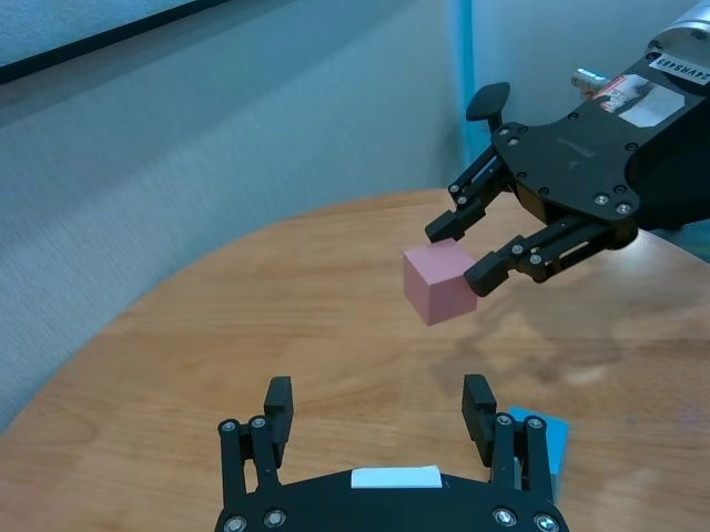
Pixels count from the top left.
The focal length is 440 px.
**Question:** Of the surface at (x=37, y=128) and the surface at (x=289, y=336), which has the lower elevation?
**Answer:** the surface at (x=289, y=336)

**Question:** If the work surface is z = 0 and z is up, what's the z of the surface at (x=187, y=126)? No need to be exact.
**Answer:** about 13 centimeters

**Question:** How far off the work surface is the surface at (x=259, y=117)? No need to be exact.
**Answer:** about 9 centimeters

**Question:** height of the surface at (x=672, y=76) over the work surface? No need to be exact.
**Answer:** about 16 centimeters

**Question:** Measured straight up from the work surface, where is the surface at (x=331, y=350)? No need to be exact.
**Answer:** about 0 centimeters

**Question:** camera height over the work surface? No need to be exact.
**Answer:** about 25 centimeters

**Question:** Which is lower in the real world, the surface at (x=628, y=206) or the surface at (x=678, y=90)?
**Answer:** the surface at (x=628, y=206)

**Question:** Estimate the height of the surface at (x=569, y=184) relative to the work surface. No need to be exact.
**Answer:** about 13 centimeters

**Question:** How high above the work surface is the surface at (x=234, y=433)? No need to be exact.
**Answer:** about 14 centimeters

